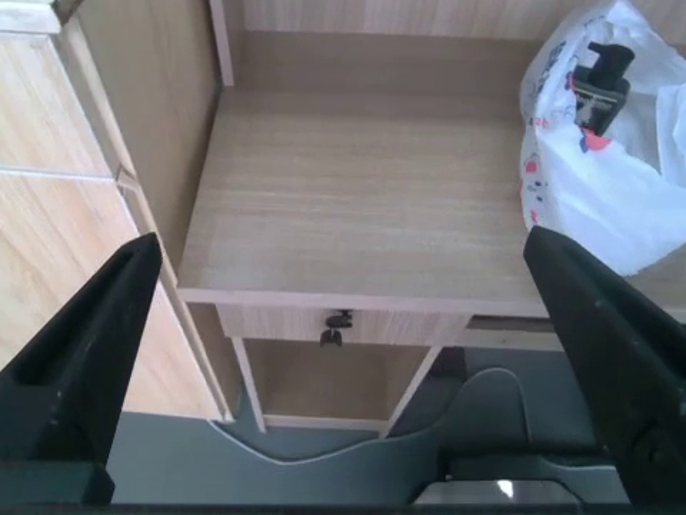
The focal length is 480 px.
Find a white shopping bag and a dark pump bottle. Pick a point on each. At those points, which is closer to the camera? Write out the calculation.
White shopping bag: pixel (632, 190), depth ≈ 41.8 cm
Dark pump bottle: pixel (600, 83), depth ≈ 51.5 cm
Comparison: 41.8 < 51.5
Closer: white shopping bag
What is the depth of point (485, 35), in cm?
73.8
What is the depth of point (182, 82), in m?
0.535
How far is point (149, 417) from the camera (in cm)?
112.7
